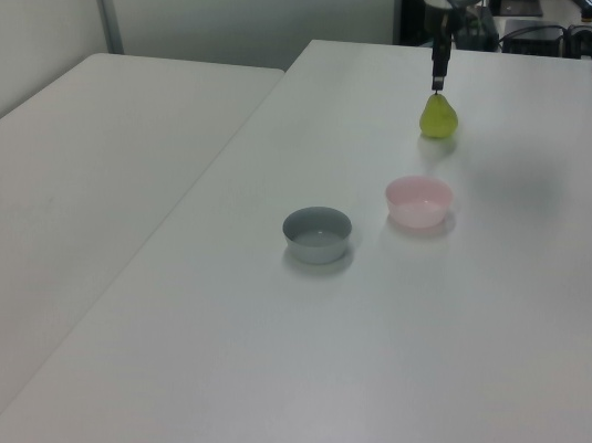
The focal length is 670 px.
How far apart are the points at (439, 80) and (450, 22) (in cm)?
11.3
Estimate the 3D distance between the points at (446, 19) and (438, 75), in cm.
10.4
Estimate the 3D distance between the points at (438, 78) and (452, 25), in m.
0.104
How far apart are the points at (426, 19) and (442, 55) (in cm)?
7.6
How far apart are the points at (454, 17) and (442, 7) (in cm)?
3.5
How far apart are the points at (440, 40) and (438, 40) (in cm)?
0.4
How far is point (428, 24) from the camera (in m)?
1.273
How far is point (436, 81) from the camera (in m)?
1.316
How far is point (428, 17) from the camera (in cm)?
126.4
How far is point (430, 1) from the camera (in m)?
1.232
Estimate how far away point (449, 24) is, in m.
1.253
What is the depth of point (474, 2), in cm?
109.4
